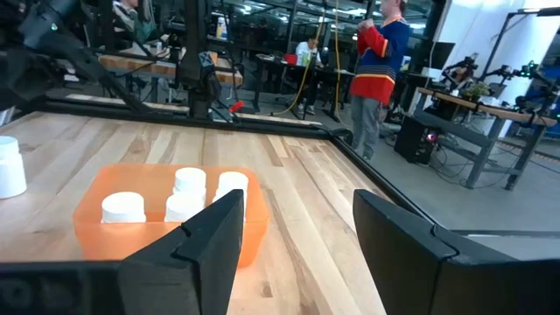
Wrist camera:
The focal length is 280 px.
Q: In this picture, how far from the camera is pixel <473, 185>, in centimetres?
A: Maybe 300.2 centimetres.
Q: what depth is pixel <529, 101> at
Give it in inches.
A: Roughly 113.7 inches from the viewpoint.
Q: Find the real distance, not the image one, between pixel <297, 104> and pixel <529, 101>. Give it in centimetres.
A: I get 264.3 centimetres.
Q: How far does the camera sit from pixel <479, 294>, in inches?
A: 1.9 inches.
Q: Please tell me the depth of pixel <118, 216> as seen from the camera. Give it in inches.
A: Around 10.2 inches.
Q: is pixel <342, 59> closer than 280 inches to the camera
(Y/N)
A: Y.
